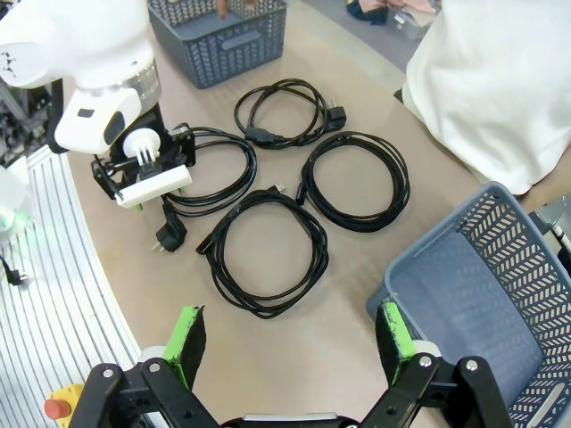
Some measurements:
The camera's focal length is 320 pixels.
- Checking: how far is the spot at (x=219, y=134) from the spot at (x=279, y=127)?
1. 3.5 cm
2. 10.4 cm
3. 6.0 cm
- 2.
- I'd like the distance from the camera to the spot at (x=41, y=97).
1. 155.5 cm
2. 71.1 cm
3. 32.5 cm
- 1.
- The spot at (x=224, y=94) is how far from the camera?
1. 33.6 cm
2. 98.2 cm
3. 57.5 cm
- 3.
